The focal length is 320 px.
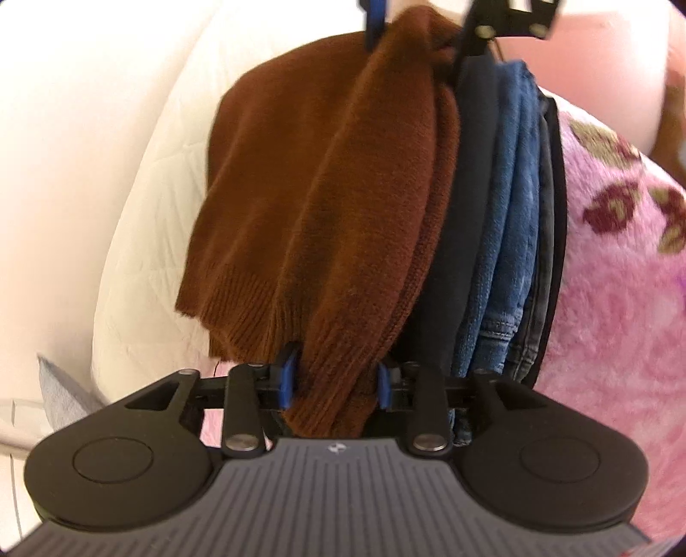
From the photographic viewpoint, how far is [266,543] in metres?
0.040

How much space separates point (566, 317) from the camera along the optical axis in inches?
10.79

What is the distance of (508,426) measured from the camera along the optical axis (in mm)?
65

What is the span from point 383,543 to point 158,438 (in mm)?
52

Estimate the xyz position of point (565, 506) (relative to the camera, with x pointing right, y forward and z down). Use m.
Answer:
(0.041, 0.039, 0.040)

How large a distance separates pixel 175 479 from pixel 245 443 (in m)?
0.018

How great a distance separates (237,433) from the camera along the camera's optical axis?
0.221 ft

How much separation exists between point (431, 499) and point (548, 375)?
310mm

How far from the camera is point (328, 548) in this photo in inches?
1.56

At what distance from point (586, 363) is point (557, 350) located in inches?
1.43

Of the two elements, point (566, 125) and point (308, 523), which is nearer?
point (308, 523)

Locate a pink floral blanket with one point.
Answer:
(622,274)

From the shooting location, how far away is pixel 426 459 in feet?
0.198

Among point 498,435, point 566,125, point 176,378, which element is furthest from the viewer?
point 566,125

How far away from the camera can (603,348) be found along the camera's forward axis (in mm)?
244

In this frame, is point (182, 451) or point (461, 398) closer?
point (182, 451)

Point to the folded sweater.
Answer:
(326, 206)

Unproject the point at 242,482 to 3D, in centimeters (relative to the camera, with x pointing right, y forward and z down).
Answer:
(-1.9, 5.3, 3.8)

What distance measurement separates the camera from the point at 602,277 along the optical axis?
0.814 feet

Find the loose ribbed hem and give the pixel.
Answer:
[240, 296]
